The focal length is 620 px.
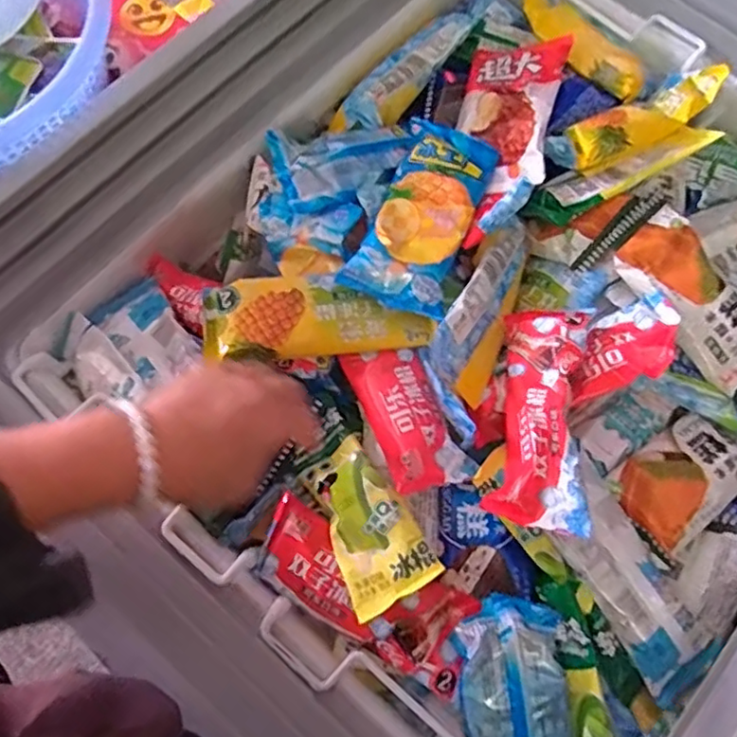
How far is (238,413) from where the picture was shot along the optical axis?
364 millimetres

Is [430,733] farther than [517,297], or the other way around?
[517,297]

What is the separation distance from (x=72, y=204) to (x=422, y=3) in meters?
0.41

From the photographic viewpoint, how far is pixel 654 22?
0.62 meters

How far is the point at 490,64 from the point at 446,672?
1.828 ft

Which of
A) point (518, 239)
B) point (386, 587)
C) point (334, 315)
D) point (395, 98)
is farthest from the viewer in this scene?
point (395, 98)

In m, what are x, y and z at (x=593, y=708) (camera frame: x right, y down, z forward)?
(0.159, 0.241, 0.438)

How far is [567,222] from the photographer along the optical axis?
55.5 centimetres

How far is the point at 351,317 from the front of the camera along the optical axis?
0.51 meters

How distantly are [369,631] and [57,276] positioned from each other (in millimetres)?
380

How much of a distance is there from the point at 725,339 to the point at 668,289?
0.06 m

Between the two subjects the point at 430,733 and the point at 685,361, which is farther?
the point at 685,361

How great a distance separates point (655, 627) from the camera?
445mm

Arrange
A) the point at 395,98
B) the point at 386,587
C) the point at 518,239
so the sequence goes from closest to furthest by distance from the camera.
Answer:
the point at 386,587, the point at 518,239, the point at 395,98

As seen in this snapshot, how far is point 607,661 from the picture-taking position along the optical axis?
1.561ft

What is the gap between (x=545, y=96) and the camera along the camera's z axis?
58.3 centimetres

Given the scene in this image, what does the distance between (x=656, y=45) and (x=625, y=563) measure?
1.653 feet

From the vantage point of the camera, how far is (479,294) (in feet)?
1.69

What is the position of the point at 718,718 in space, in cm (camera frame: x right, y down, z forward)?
(22.2, 22.2, 39.2)

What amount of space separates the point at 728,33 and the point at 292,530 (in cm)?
76.7

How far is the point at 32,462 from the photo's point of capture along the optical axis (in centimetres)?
31.1

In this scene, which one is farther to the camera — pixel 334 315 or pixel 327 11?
pixel 327 11

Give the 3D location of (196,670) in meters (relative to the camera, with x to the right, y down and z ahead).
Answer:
(-0.132, 0.232, 0.476)
